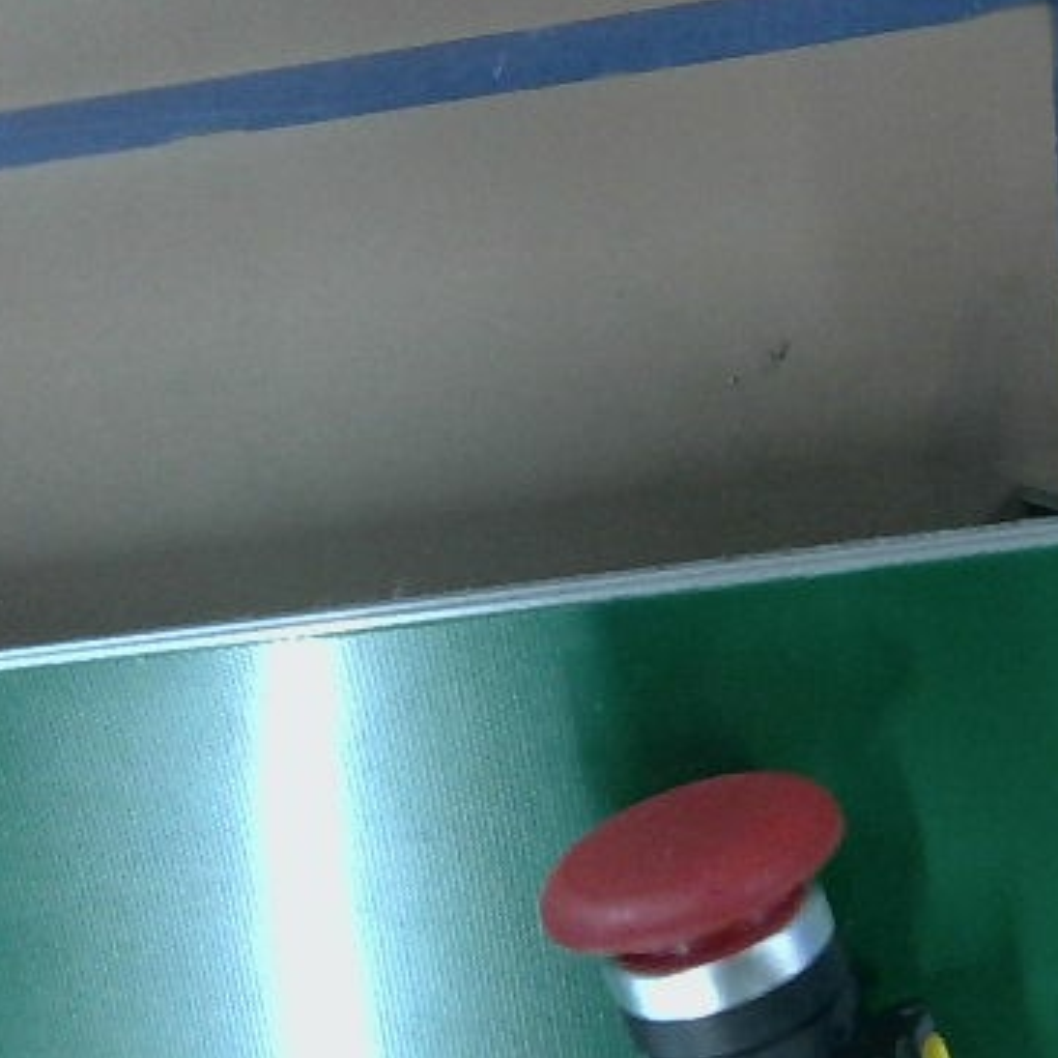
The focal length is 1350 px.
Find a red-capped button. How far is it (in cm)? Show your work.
Position in the image: (702, 862)
Opposite edges: (551, 875), (829, 856)
Size in pixels = √((829 - 551)² + (875 - 856)²) = 279 px
Real size ≈ 3.6 cm
Distance = focal length × real size / size in pixels = 1350 × 3.6 / 279 = 17.4 cm
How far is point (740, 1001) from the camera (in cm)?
16.3
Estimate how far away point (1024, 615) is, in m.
0.175
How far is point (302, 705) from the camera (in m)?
0.190
